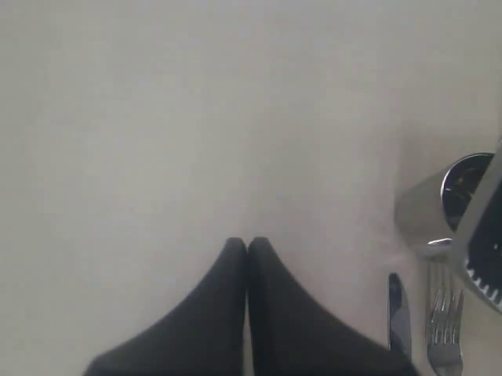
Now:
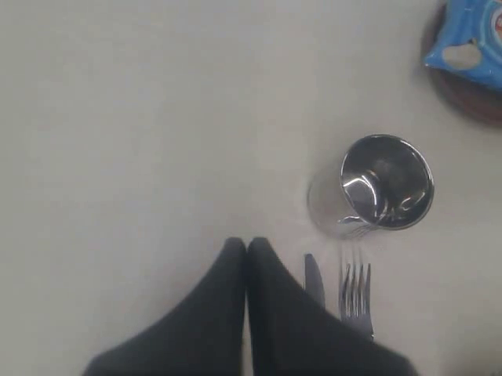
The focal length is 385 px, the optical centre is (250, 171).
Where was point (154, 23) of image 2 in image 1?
[247, 35]
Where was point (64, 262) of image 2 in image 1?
[157, 257]
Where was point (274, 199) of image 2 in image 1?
[360, 213]
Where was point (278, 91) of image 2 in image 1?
[368, 103]
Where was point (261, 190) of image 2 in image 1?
[346, 203]
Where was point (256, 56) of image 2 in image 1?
[347, 68]
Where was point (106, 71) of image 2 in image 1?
[202, 80]
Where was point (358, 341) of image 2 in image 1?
on the gripper
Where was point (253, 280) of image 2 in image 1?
on the gripper
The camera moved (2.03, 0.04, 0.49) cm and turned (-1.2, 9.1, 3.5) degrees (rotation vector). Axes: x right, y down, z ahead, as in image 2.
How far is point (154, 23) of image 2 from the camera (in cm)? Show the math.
Match in image 1: (247, 35)
Lens distortion: small
Corrected for the turn = (247, 35) rotated by (1.2, -9.1, -3.5) degrees = (176, 26)
Shift in x = 176 - 154 = 22 px
Pixels from centre = 176 - 250 = -74 px
Depth = (focal length · move right - pixels from centre · move ahead) / shift = (385 · 2.03 - (-74) · 0.49) / 22 = (781.55 - (-36.26)) / 22 = 817.81 / 22 = 37.2 cm
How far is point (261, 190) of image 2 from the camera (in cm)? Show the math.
Match in image 1: (346, 203)
Lens distortion: small
Corrected for the turn = (346, 203) rotated by (1.2, -9.1, -3.5) degrees = (284, 190)
Shift in x = 284 - 261 = 23 px
Pixels from centre = 284 - 250 = 34 px
Depth = (focal length · move right - pixels from centre · move ahead) / shift = (385 · 2.03 - 34 · 0.49) / 23 = (781.55 - 16.66) / 23 = 764.89 / 23 = 33.3 cm
